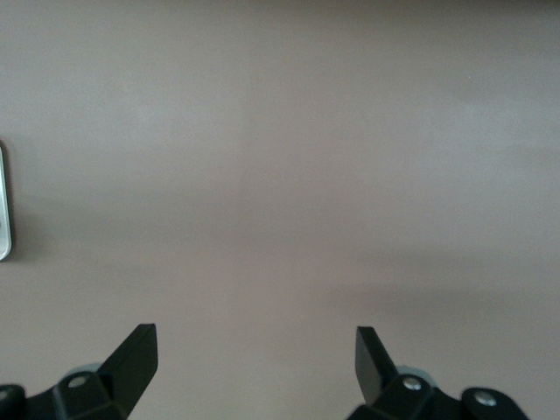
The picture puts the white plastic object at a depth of 57cm.
